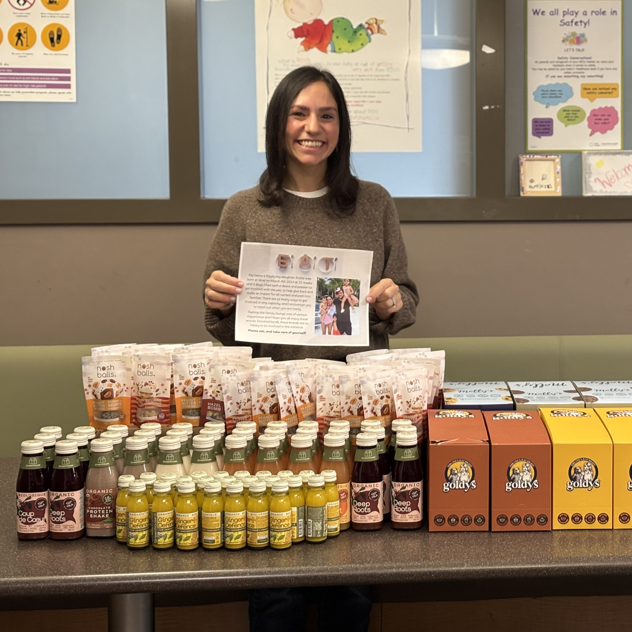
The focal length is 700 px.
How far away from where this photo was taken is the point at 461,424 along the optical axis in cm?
145

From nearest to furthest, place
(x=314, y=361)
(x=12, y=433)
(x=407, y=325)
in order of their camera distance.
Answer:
(x=314, y=361), (x=407, y=325), (x=12, y=433)

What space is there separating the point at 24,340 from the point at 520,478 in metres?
2.31

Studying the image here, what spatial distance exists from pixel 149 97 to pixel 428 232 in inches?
52.1

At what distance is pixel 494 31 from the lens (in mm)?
2932

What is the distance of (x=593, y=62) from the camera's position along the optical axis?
9.96ft

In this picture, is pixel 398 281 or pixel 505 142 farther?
pixel 505 142

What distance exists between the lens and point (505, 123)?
9.82ft

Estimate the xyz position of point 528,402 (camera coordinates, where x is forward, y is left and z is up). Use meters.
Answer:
(1.58, -0.48, -0.19)

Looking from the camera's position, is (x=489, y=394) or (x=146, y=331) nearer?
(x=489, y=394)

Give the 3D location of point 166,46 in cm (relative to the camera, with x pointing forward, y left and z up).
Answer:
(293, 62, 112)

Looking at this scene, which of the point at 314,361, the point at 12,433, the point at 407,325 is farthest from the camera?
the point at 12,433

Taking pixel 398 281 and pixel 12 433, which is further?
pixel 12 433

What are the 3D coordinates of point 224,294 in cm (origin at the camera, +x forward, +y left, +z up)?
(195, 26, 6)

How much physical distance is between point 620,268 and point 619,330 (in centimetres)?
27

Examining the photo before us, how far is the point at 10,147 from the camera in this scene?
2977 mm

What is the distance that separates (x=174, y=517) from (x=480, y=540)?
0.59 metres

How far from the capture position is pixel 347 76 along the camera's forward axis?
303cm

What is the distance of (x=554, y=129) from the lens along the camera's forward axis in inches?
120

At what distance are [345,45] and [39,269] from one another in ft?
5.30

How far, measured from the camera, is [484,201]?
2.99 metres

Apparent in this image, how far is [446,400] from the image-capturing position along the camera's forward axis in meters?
1.59

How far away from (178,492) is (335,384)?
16.2 inches
